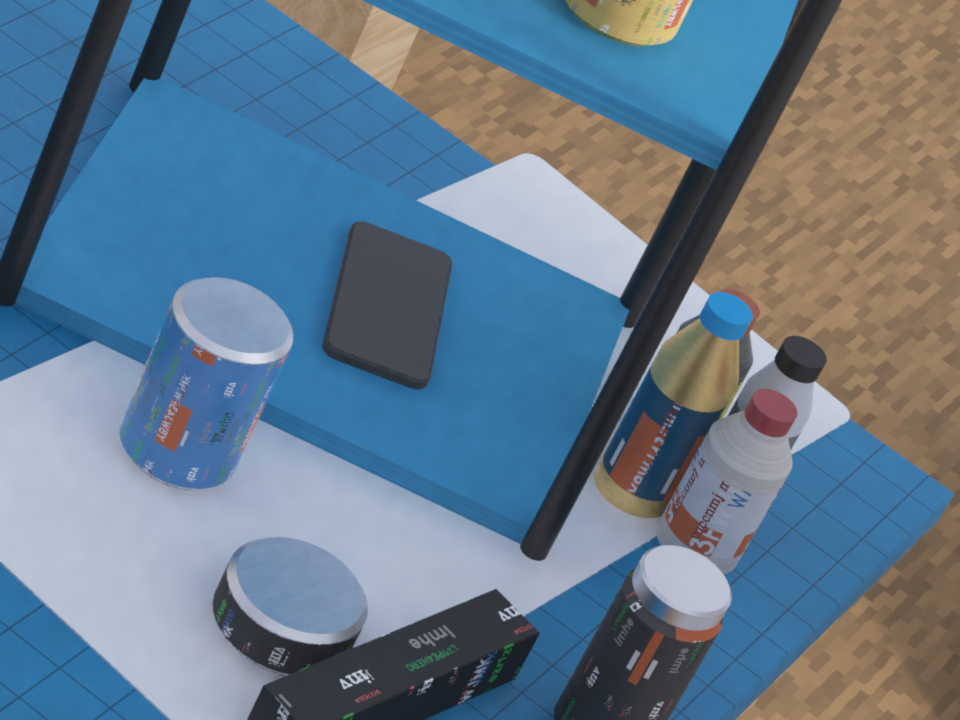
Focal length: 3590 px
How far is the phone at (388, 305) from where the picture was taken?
2.30 metres.

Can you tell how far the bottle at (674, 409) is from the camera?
Depth: 2.22 metres.

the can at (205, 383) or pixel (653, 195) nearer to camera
That's the can at (205, 383).

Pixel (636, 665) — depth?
Roughly 2.03 metres.

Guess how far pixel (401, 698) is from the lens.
Pixel (401, 698) sits about 2.00 metres away.

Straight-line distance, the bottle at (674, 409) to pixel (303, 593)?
Approximately 0.30 metres.

